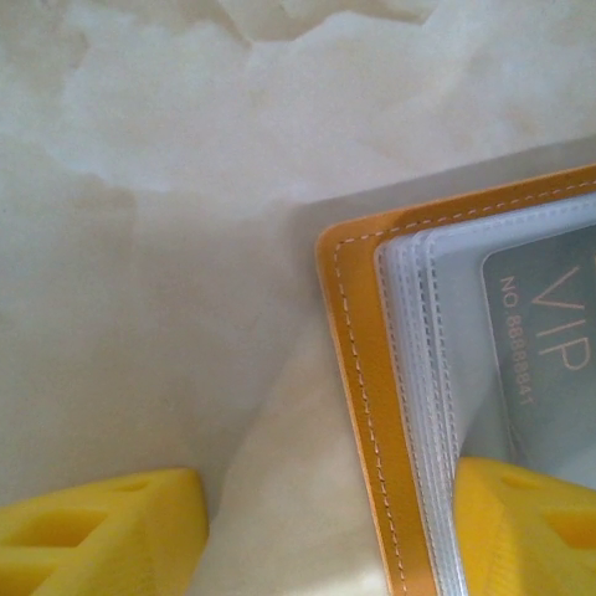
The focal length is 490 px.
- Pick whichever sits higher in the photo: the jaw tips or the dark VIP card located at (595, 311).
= The dark VIP card located at (595, 311)
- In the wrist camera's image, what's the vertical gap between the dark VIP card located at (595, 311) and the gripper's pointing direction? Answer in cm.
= up: 3.0
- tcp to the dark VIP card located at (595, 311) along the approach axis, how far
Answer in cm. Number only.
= 1.4
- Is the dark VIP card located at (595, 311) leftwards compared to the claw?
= Nope
